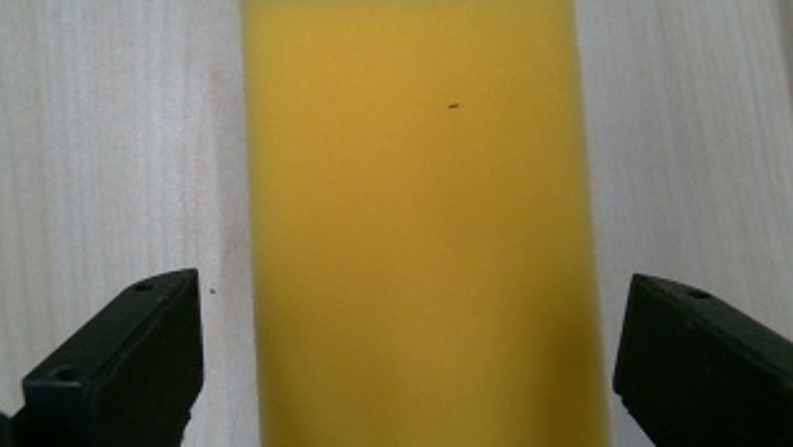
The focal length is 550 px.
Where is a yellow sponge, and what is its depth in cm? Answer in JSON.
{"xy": [435, 415], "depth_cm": 10.6}
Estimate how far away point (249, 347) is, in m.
0.142
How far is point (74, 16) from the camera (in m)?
0.147
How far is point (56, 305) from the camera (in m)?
0.142
